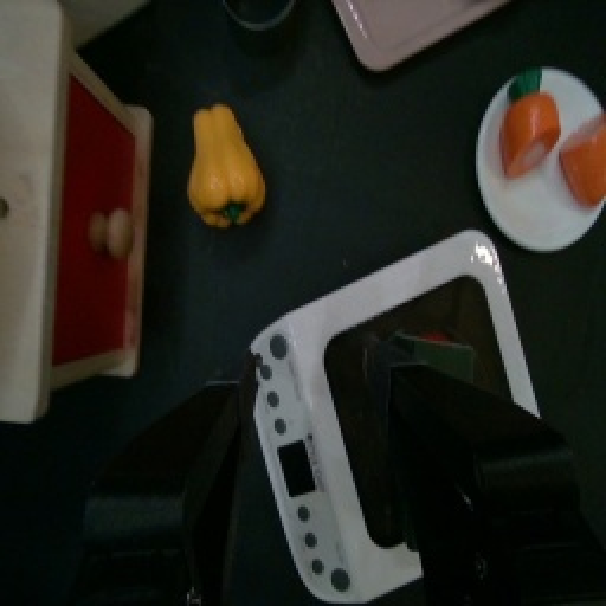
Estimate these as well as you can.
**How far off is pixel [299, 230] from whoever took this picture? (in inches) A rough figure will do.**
11 in or so.

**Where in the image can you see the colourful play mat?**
No colourful play mat in view, so I can't say.

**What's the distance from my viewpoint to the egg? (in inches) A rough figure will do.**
I can't see the egg here.

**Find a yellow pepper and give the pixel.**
[221, 164]

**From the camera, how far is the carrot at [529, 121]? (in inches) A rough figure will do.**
Looks like 10 in.

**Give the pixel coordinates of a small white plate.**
[533, 211]

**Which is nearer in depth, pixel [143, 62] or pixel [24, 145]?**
That's pixel [24, 145].

